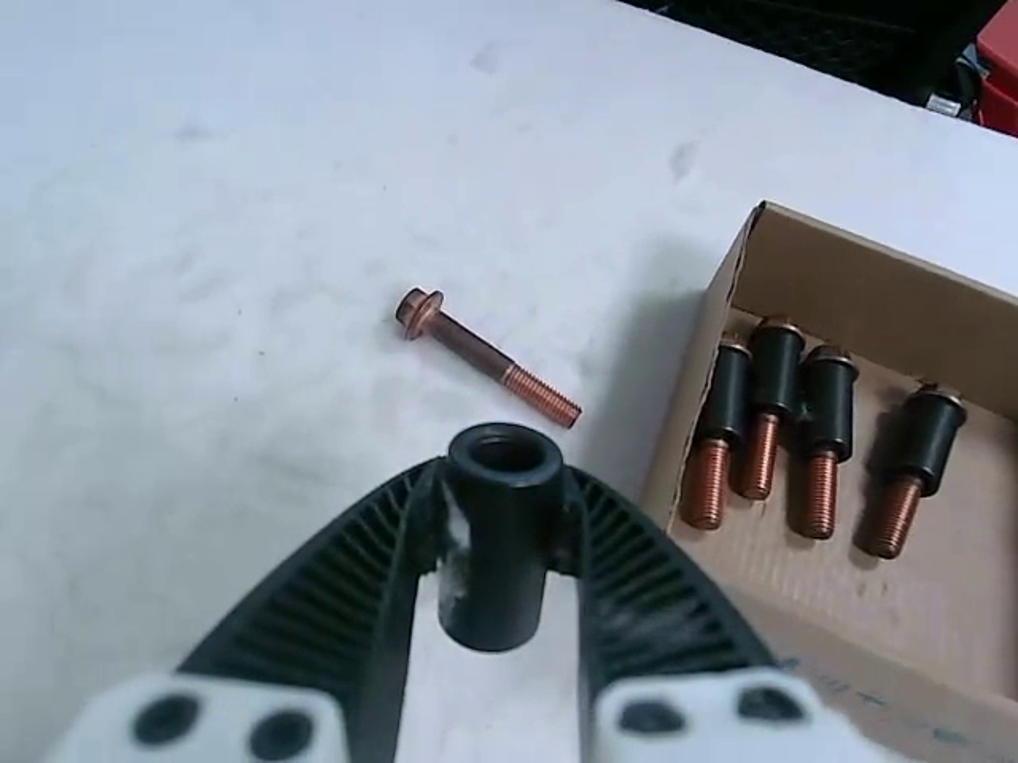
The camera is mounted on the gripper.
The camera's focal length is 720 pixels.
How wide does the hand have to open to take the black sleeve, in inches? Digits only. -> 0.8
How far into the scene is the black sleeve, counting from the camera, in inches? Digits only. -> 4.8
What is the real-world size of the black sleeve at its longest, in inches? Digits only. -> 1.6
